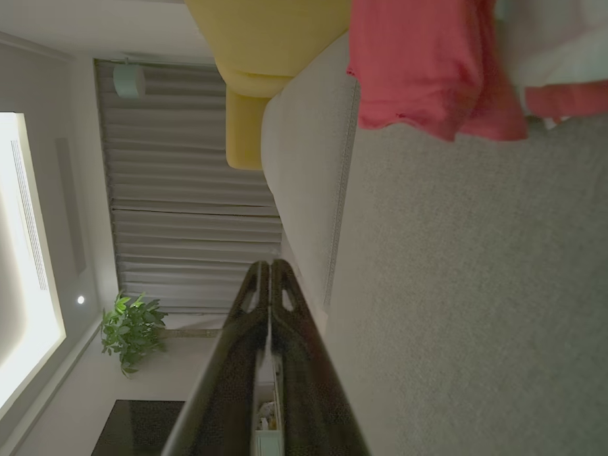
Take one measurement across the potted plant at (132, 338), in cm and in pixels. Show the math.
Physical span ≈ 75.7 cm
Endpoints: (131, 373), (135, 300)
Span in pixels = √((135 - 131)² + (373 - 300)²) = 73 px
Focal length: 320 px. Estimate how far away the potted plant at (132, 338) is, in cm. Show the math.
Depth = focal length · physical span / span in pixels = 320 · 75.7 / 73 = 331.8 cm
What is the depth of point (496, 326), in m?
0.15
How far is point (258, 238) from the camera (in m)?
3.98
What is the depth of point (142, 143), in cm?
354.2
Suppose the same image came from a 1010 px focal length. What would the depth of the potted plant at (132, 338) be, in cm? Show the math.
Depth = focal length · physical span / span in pixels = 1010 · 75.7 / 73 = 1047.4 cm
